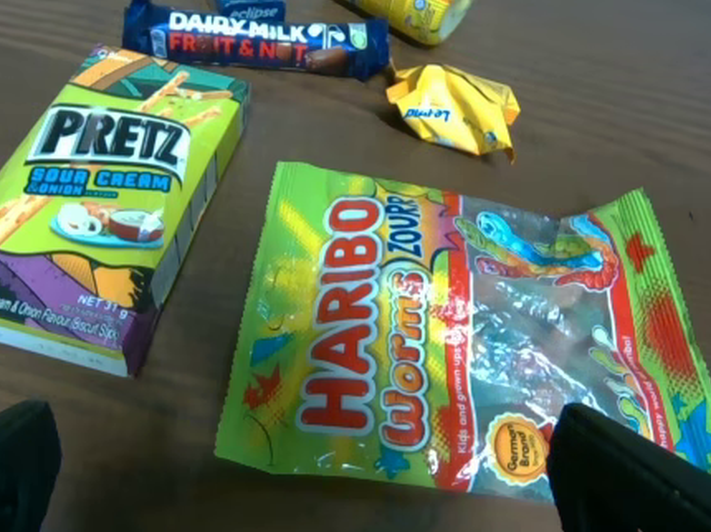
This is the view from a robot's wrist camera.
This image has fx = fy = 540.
Prompt: What left/right and up/down correction puts the yellow packet @ (458, 109) dead ahead of the jaws? Reply in plain English.
Response: That's 8 cm right and 1 cm up.

Prompt: Left or right of the claw is the Glico pretzel-stick box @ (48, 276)? Reply in plain English.
Response: Confirmed: left.

Prompt: How far into the scene is the yellow packet @ (458, 109), counting from the camera? Reply in plain English.
Response: It's 28 cm away.

